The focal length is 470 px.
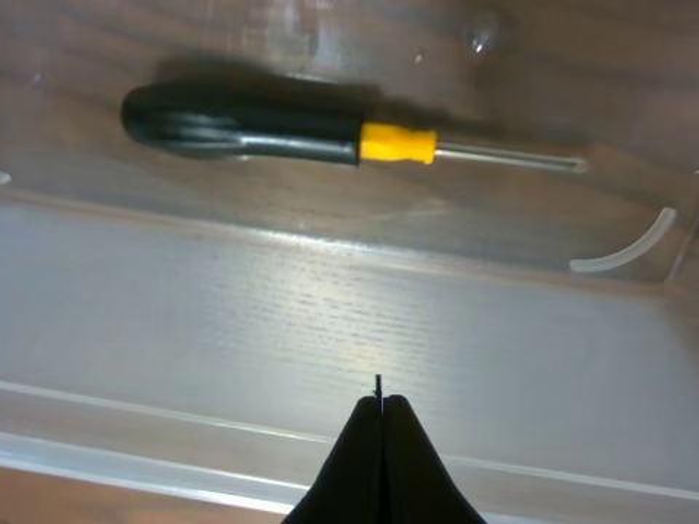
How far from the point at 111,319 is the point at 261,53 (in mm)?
135

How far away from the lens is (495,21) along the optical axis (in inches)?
5.54

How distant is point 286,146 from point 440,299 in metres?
0.083

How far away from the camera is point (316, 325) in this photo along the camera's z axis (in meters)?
0.200

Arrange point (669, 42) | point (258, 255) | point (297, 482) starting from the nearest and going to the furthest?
point (669, 42), point (258, 255), point (297, 482)

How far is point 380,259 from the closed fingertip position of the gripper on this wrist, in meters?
0.095

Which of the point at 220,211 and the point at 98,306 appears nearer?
the point at 220,211

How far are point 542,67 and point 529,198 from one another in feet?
0.142

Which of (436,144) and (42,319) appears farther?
(42,319)

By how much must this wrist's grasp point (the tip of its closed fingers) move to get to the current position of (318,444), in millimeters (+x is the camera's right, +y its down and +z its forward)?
(-21, 55, 137)

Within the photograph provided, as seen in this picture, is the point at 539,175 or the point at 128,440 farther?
the point at 128,440

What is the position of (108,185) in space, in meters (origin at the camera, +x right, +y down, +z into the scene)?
(-0.092, -0.029, 0.186)

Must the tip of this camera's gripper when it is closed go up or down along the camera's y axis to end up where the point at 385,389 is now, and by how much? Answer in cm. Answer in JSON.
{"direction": "down", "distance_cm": 2.2}

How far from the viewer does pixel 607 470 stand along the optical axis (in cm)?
21.3

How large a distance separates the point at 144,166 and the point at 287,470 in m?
0.161

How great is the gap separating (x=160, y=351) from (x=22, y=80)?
11.8 centimetres

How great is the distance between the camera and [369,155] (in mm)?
155

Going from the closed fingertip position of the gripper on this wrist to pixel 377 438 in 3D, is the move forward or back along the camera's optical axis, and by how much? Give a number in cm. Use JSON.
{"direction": "back", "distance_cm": 1.9}

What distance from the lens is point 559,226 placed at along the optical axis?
0.166m

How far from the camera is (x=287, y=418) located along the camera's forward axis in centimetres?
22.6

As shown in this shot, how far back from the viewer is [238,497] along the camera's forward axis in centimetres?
25.6

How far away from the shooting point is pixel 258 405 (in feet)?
0.740

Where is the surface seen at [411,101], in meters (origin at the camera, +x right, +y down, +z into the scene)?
(0.021, -0.053, 0.155)

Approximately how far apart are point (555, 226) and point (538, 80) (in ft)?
0.168

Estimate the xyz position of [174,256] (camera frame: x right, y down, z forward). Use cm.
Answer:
(-7.1, -0.2, 19.6)

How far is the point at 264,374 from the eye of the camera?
0.710ft

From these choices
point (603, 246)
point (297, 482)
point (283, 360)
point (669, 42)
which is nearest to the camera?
point (669, 42)
